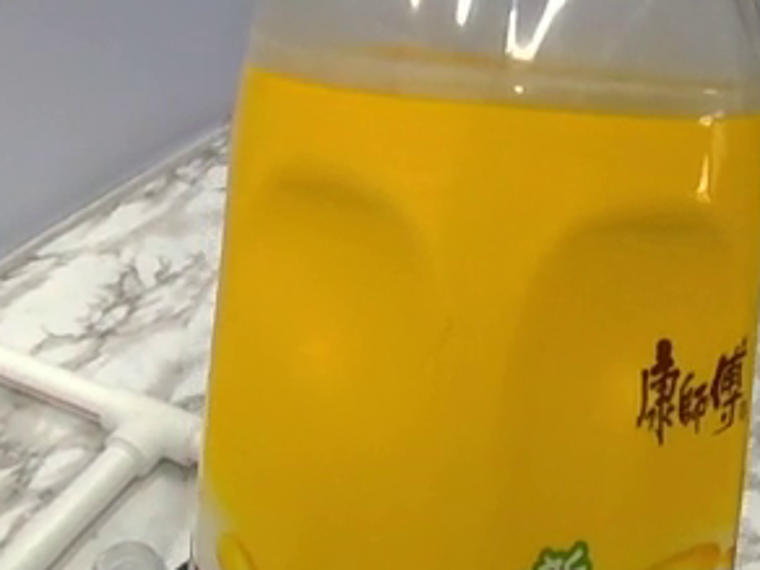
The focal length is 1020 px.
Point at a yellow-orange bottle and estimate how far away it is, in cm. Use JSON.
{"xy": [482, 456], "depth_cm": 7.9}
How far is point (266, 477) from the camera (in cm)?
8.6
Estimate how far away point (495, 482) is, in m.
0.080
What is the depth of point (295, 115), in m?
0.080
